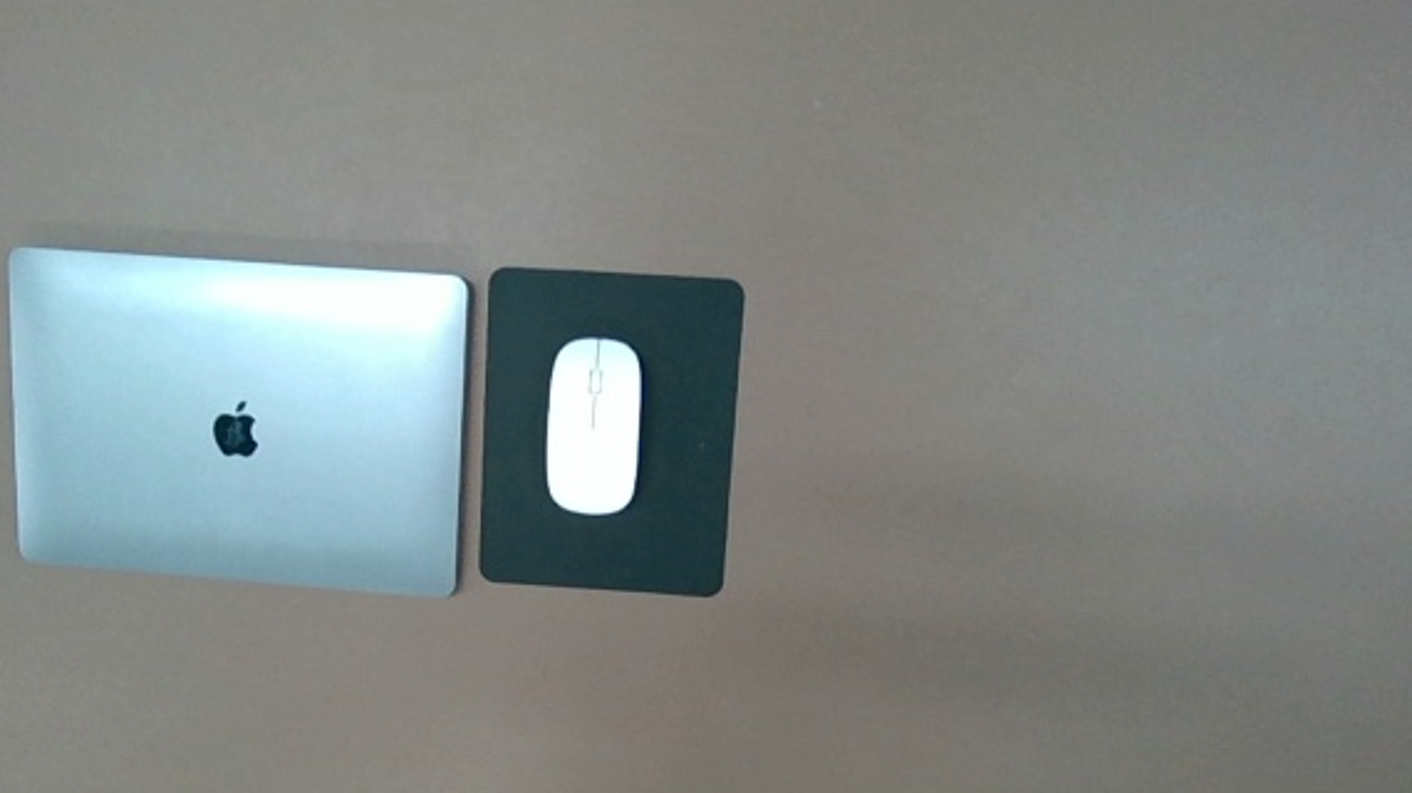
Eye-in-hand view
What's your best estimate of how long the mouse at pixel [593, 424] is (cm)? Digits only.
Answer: 11.4
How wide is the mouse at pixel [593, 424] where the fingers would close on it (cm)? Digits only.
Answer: 5.9
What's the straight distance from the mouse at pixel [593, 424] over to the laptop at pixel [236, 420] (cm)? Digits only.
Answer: 23.6
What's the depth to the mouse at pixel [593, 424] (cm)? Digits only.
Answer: 62.2
